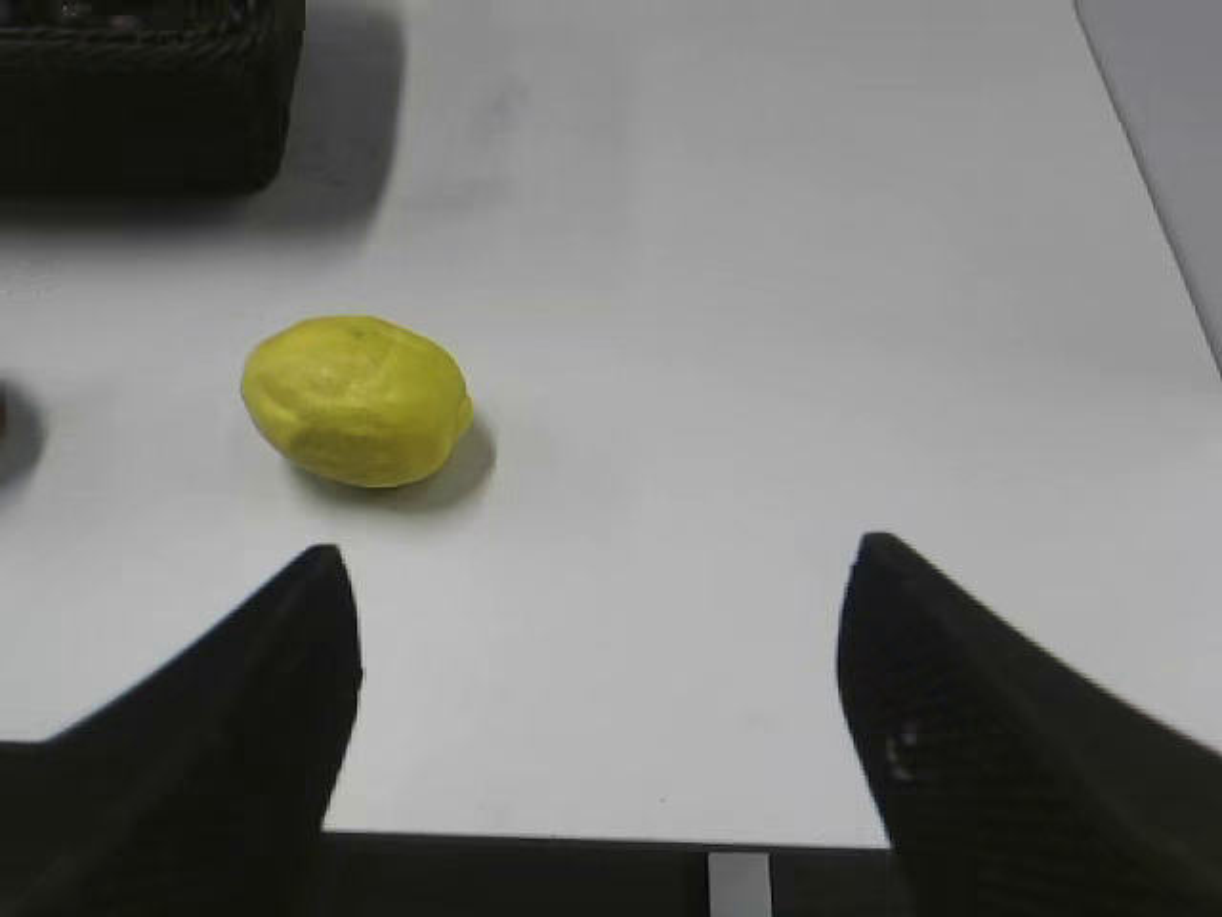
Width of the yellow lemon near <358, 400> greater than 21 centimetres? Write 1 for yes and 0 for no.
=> 0
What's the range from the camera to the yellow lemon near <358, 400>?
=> The camera is 35 centimetres from the yellow lemon near <358, 400>.
